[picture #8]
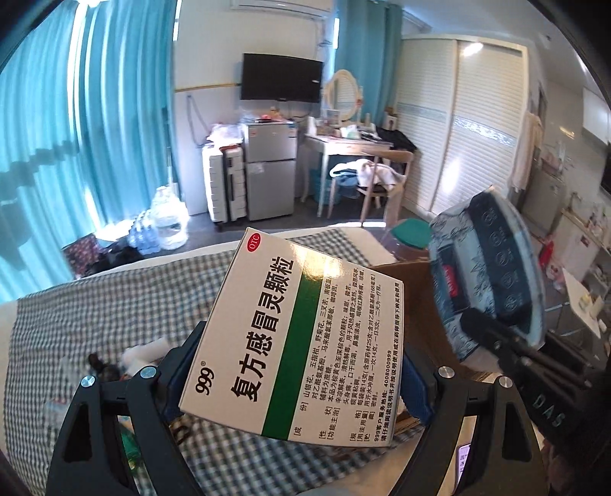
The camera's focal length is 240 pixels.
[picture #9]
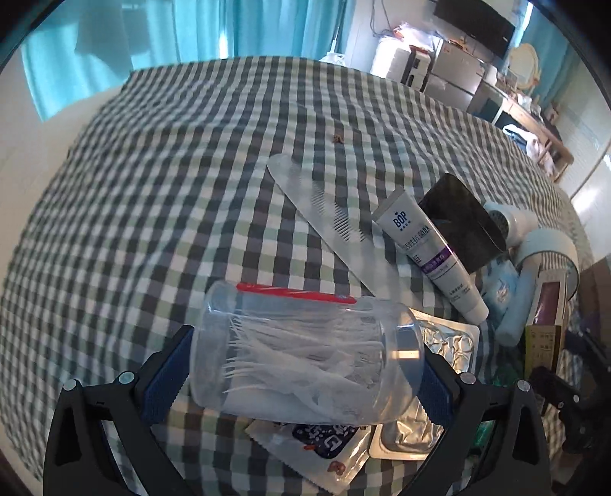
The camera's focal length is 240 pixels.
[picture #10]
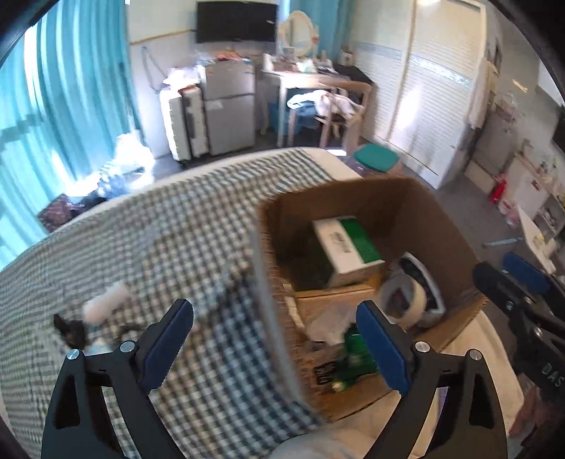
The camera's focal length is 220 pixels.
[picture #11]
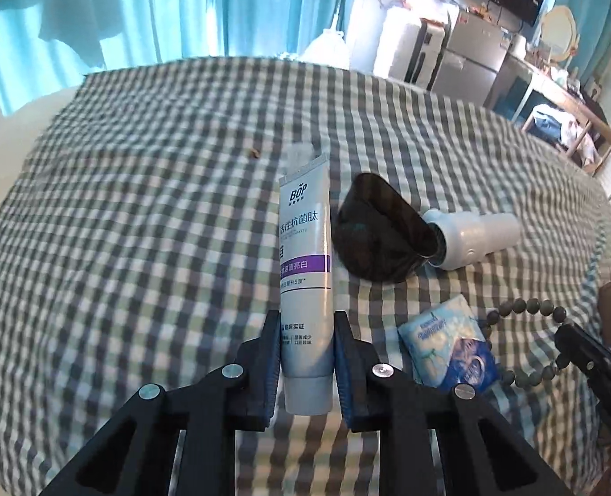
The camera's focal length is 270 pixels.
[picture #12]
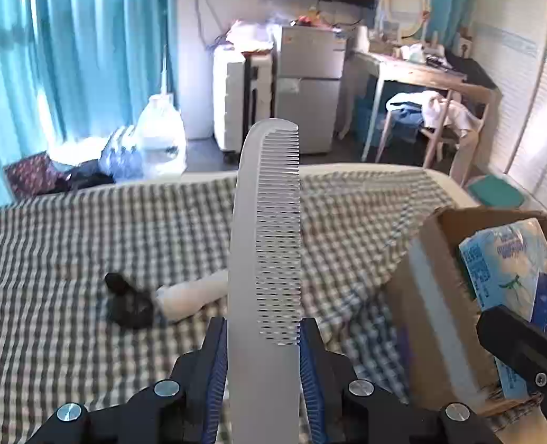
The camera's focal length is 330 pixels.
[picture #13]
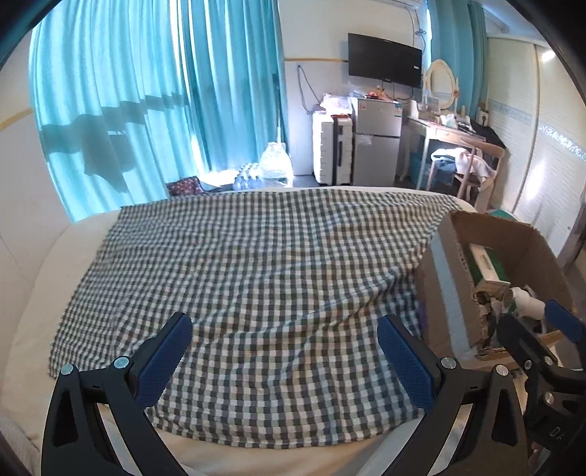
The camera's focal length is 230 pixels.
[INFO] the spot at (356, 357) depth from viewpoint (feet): 1
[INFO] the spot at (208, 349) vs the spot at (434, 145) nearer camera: spot at (208, 349)
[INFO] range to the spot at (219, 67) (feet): 5
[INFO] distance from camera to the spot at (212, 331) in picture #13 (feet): 1
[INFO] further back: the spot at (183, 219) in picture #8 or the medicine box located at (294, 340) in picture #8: spot at (183, 219) in picture #8
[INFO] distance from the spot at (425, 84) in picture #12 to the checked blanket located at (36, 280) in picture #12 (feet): 7
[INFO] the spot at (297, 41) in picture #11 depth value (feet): 5
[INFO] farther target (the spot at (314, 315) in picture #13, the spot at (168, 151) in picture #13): spot at (168, 151) in picture #13
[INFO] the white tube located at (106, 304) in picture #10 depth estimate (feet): 1
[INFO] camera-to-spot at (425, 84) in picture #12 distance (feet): 6
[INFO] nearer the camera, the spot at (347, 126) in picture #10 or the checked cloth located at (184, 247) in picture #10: checked cloth located at (184, 247) in picture #10
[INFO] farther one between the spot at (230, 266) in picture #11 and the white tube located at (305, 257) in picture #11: spot at (230, 266) in picture #11
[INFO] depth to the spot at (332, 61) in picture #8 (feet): 5
